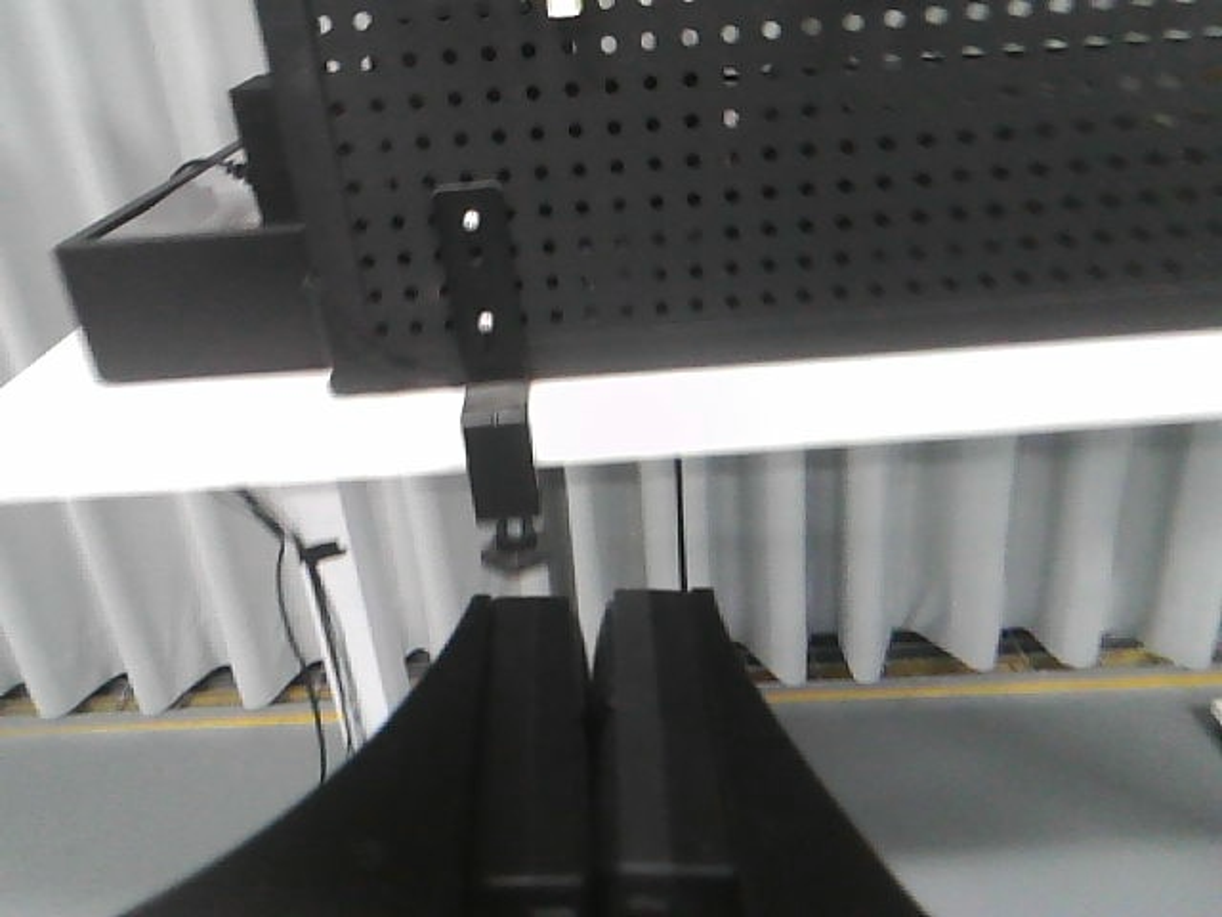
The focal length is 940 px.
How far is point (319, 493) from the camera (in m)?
0.735
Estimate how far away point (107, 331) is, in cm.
46.9
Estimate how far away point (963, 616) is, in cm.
136.4
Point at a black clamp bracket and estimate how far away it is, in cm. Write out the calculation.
Position in the image: (468, 211)
Opposite edges: (467, 185), (518, 569)
Size in pixels = sqrt((518 - 467)**2 + (569 - 185)**2) = 387 px
Actual size ~ 18.2 cm
Distance = focal length * actual size / size in pixels = 940 * 18.2 / 387 = 44.2 cm
